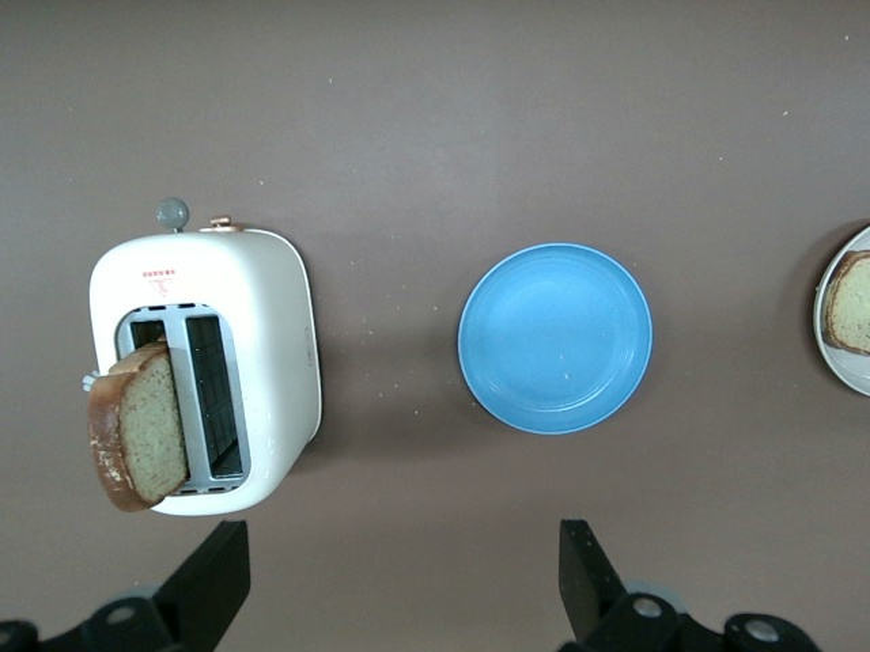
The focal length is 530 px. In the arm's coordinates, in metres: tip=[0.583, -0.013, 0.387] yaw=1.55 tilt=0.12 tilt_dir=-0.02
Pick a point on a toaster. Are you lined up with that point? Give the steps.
Toaster: at (280, 341)
Where the gripper would land: (429, 315)
Gap right in the picture ≈ -0.121 m
Gap up in the picture ≈ 0.001 m
Picture right, in the arm's axes = (cos(yaw), sin(yaw)) = (cos(1.55), sin(1.55)) = (0.021, 1.000)
Picture up, in the arm's axes = (-sin(yaw), cos(yaw)) = (-1.000, 0.021)
Move = gap right * picture right + gap up * picture up = -0.121 * (0.021, 1.000) + 0.001 * (-1.000, 0.021) = (-0.004, -0.121) m
Goal = tip + move = (0.583, -0.013) + (-0.004, -0.121) = (0.579, -0.134) m
Length of the move = sqrt((-0.004)^2 + (-0.121)^2) = 0.121 m
Lined up (within 0.02 m)? 0.121 >= 0.02, so no
